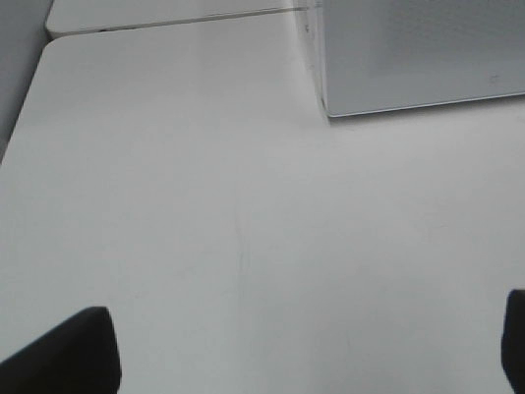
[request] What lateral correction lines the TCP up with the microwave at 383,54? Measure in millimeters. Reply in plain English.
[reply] The arm's lateral step to align the jaws with the microwave at 383,54 is 72 mm to the right.
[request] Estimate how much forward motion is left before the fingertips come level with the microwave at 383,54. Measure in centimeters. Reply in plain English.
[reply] In the pointing direction, the distance still to close between the jaws and the microwave at 383,54 is 37.6 cm.
